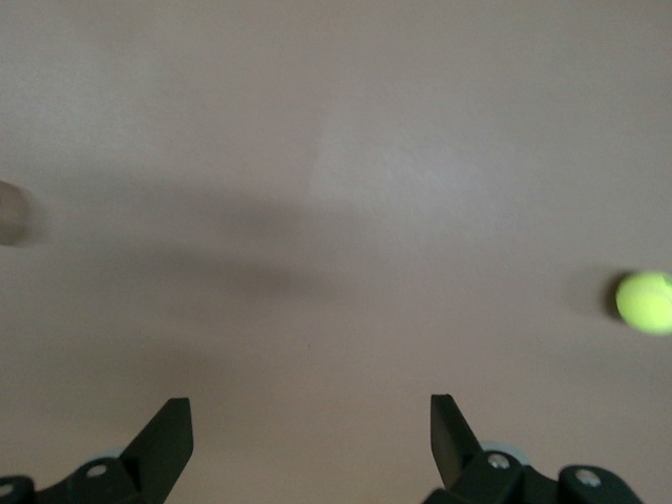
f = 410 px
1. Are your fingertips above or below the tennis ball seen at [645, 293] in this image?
In the image, the fingertips are below the tennis ball seen at [645, 293].
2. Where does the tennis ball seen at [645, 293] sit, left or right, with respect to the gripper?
Going by the photo, right.
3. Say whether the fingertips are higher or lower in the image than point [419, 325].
The fingertips are lower in the image.
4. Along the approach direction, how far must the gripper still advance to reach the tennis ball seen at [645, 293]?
The tennis ball seen at [645, 293]: 27.4 centimeters.
